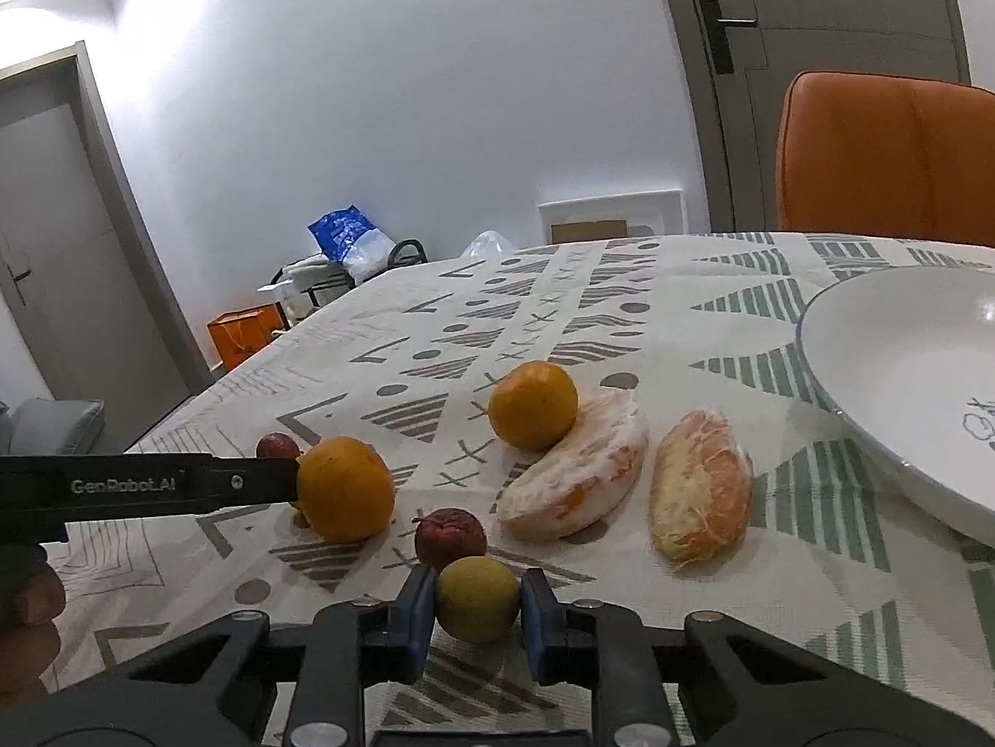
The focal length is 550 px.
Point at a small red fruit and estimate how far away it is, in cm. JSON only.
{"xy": [448, 537], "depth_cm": 18.4}
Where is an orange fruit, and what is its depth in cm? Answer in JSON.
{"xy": [534, 400], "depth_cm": 22.7}
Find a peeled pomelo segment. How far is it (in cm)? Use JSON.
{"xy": [587, 473], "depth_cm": 19.0}
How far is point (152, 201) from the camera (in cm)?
216.4
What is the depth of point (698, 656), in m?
0.079
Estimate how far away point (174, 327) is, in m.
2.416
